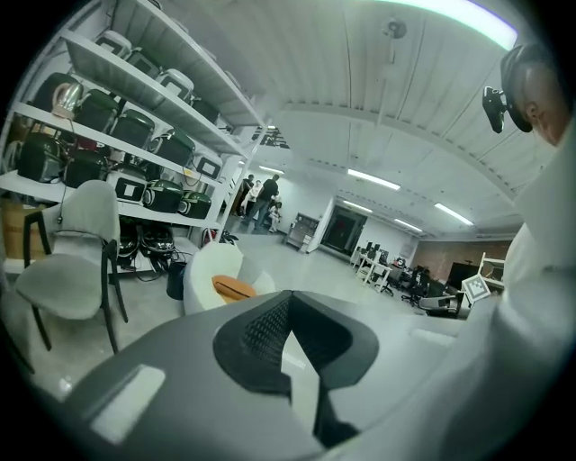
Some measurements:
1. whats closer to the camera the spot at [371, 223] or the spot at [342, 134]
the spot at [342, 134]
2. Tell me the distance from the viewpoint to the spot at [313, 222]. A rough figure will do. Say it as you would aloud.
four hundred eighty-five centimetres
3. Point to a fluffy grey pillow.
not in the image
